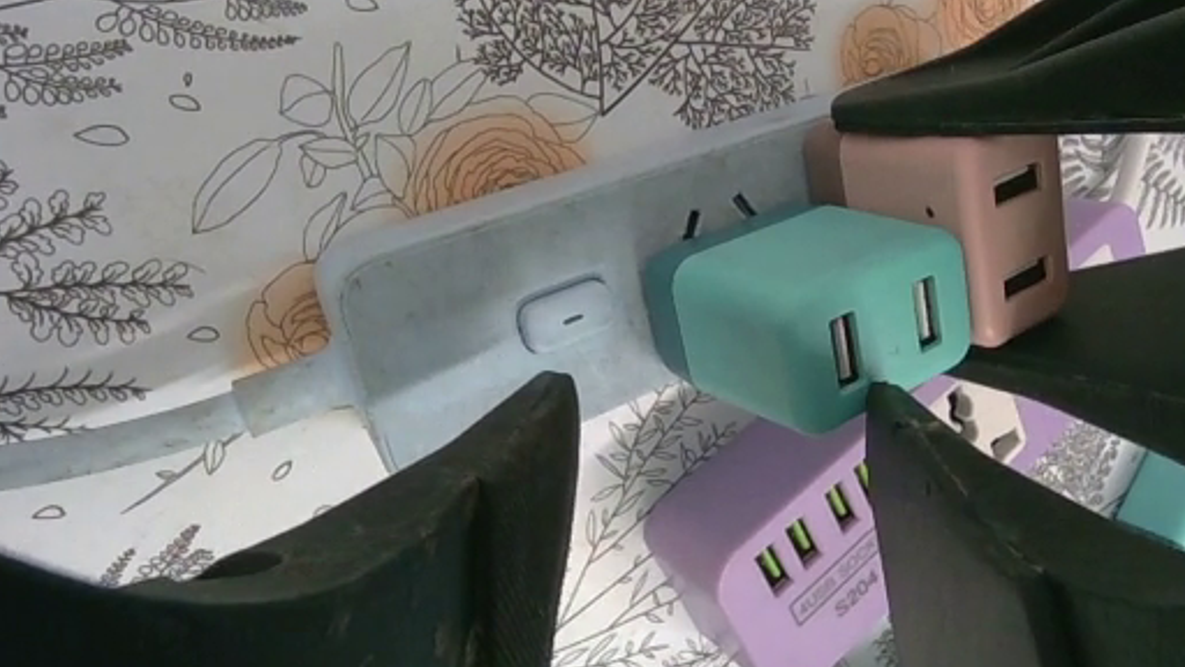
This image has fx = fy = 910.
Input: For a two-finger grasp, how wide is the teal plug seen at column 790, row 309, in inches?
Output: around 2.3in
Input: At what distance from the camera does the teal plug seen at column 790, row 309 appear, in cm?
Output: around 14.0cm
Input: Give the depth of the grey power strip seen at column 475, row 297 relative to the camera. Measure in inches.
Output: around 6.2in
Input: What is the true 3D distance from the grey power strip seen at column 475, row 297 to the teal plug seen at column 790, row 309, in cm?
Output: around 5.6cm
